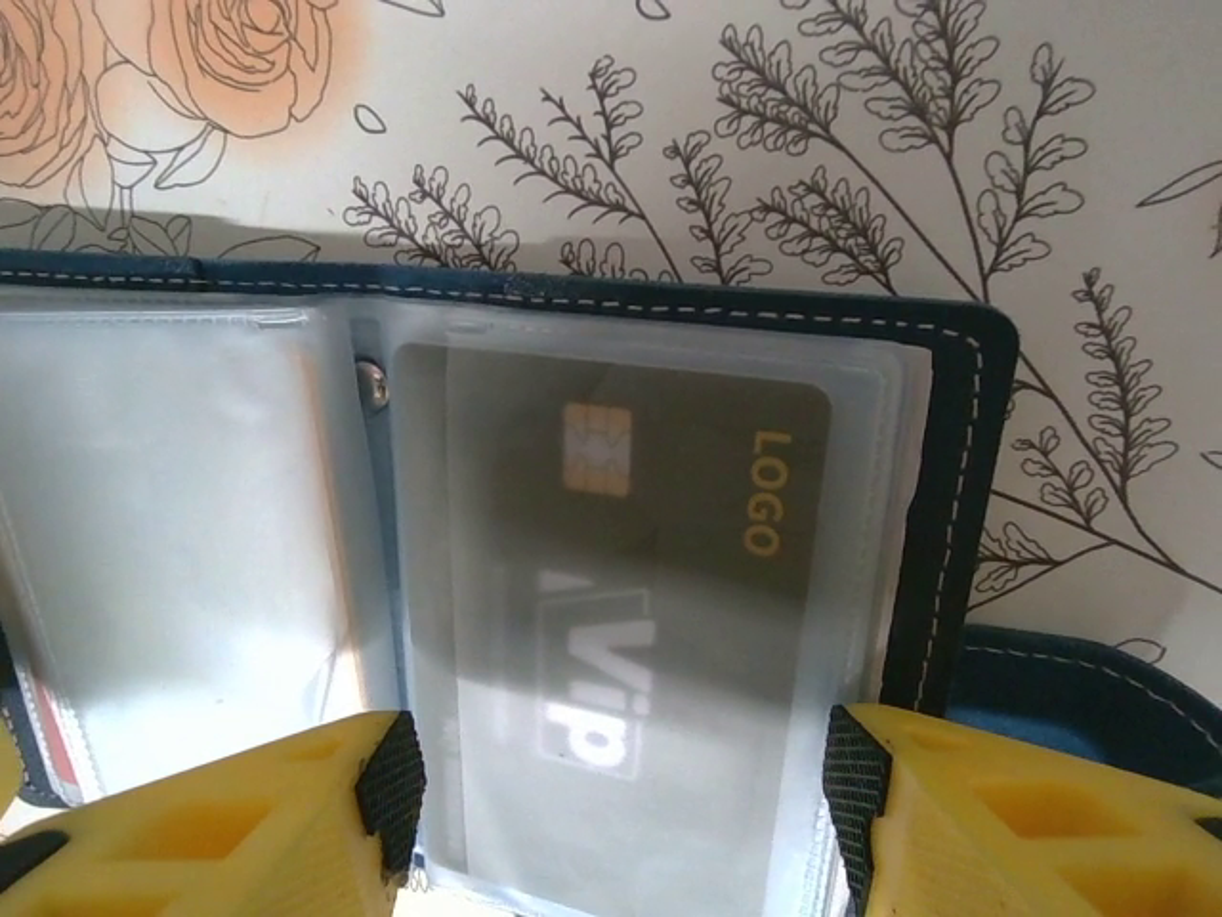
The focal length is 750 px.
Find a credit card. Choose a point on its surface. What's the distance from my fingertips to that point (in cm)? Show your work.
Where the fingertips would meet: at (626, 742), depth ≈ 9.3 cm
Credit card: at (608, 539), depth ≈ 9.2 cm
Ahead = object depth − fingertip depth = 9.2 − 9.3 = -0.1 cm
Right of the fingertips ≈ -0.2 cm
Down from the fingertips ≈ -2.6 cm
Straight-line distance = √(ahead² + right² + down²) = √((-0.1)² + (-0.2)² + (-2.6)²) = 2.6 cm
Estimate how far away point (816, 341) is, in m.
0.081
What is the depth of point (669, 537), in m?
0.090
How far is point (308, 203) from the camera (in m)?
0.099
